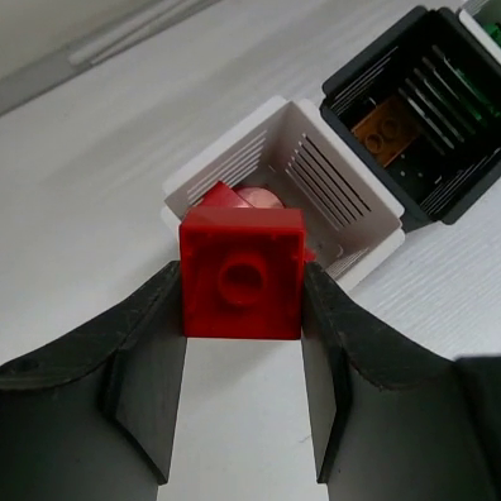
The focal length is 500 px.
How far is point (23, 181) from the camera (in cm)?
31.2
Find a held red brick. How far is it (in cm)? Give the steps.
Position in the image: (242, 280)
Edges: (240, 336), (243, 207)
Apparent size = √((243 − 240)² + (336 − 207)²) = 129 px
Real size ≈ 3.6 cm
Depth = focal length × real size / apparent size = 500 × 3.6 / 129 = 14.0 cm
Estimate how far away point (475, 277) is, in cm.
32.5
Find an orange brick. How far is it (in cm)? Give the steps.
Position in the image: (387, 128)
Edges: (372, 112), (405, 148)
Apparent size = √((405 − 372)² + (148 − 112)²) = 49 px
Real size ≈ 3.2 cm
Depth = focal length × real size / apparent size = 500 × 3.2 / 49 = 32.7 cm
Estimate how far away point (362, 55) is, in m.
0.229
